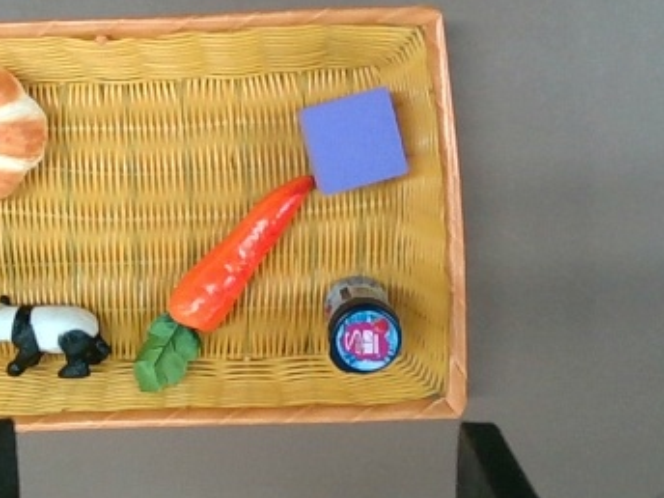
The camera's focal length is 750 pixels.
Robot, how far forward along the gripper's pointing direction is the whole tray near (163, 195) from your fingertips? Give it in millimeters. ~407 millimeters
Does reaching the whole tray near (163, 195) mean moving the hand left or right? Left
